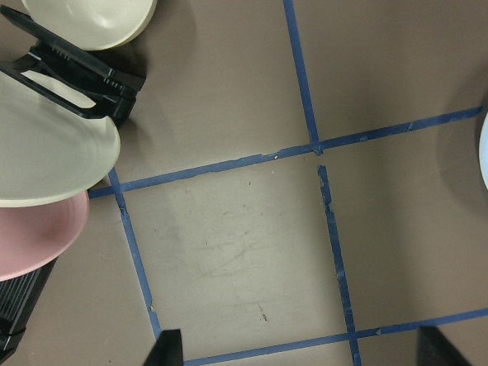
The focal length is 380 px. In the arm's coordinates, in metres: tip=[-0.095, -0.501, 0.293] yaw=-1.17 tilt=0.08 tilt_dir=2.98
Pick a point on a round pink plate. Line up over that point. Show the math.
Round pink plate: at (37, 233)
Going straight down, the gripper lands at: (288, 204)
Gap right in the image: about -0.244 m
Gap up in the image: about -0.010 m
Image right, in the arm's axes = (cos(yaw), sin(yaw)) = (cos(-1.17), sin(-1.17)) = (0.390, -0.921)
Image up, in the arm's axes = (-sin(yaw), cos(yaw)) = (0.921, 0.390)
Move = gap right * image right + gap up * image up = -0.244 * (0.390, -0.921) + (-0.010) * (0.921, 0.390) = (-0.104, 0.221) m
Target = tip + move = (-0.095, -0.501) + (-0.104, 0.221) = (-0.199, -0.280) m
Distance to move = sqrt((-0.104)^2 + 0.221^2) = 0.244 m
Lined up already (within 0.02 m)? 0.244 >= 0.02, so no
